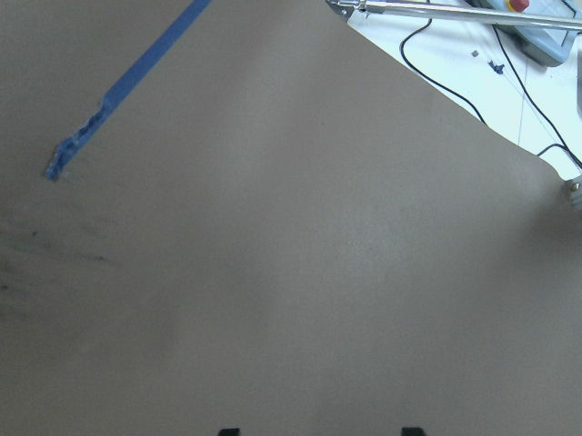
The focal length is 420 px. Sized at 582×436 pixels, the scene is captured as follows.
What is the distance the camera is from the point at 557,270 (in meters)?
0.36

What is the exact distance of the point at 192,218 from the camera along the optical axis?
245 mm

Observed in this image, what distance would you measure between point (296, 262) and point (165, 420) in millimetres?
112

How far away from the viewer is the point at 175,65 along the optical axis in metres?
0.28

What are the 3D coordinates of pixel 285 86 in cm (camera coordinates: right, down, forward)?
(-0.4, -10.0, 31.4)

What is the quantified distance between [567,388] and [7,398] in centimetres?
35.8

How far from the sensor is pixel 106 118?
247mm

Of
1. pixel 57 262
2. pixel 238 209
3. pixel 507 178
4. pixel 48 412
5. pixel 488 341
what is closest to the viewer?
pixel 48 412

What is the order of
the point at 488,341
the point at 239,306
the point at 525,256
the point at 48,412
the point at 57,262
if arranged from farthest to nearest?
the point at 525,256
the point at 488,341
the point at 239,306
the point at 57,262
the point at 48,412

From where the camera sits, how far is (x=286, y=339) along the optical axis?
240mm

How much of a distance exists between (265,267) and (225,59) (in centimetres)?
15.4

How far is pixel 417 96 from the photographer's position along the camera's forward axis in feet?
1.23

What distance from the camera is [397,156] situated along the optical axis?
335 millimetres

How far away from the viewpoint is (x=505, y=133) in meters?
0.60

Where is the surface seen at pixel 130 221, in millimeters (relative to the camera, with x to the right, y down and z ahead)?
(-88, 0, 230)

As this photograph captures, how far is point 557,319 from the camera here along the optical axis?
0.34 metres

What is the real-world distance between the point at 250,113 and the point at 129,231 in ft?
0.39

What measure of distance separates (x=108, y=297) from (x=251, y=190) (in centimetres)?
10.5

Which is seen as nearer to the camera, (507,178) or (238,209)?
(238,209)

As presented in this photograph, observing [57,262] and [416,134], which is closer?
[57,262]

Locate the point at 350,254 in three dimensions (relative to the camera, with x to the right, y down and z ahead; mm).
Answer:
(39, 23, 281)

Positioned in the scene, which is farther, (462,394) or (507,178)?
(507,178)

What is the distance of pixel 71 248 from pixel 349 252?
164 mm
